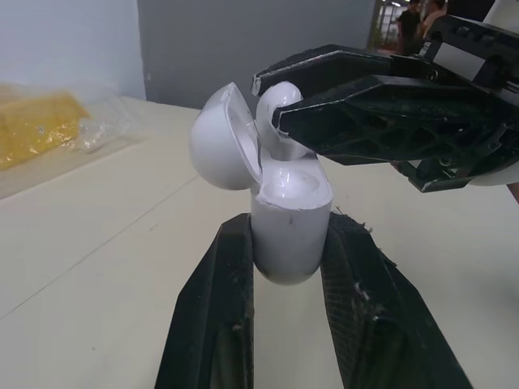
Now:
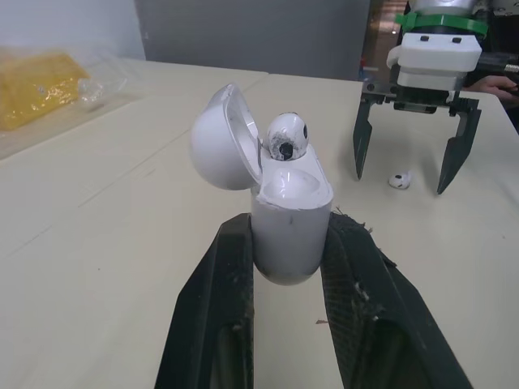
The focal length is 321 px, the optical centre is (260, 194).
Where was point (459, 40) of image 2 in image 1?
moved
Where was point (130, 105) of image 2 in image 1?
[130, 147]
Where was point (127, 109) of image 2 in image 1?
[127, 152]
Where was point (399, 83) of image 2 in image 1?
moved
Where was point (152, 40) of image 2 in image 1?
[153, 82]
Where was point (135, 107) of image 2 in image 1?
[135, 149]
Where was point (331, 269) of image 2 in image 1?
on the gripper
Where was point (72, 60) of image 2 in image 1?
[75, 102]
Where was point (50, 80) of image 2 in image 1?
[52, 122]
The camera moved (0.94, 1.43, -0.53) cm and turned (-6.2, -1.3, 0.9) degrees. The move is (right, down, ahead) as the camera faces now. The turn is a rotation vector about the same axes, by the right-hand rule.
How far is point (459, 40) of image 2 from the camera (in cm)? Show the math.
Match in image 1: it moved, so can't triangulate
Depth by eye ≈ 19.4 cm
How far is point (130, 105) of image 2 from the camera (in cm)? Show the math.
Match in image 1: (130, 147)
Lens distortion: small
With the camera's turn undone = (130, 147) rotated by (6.2, 1.3, -0.9) degrees = (135, 113)
Parallax in y = 113 − 105 = 8 px, too small to triangulate
Depth by eye ≈ 46.7 cm
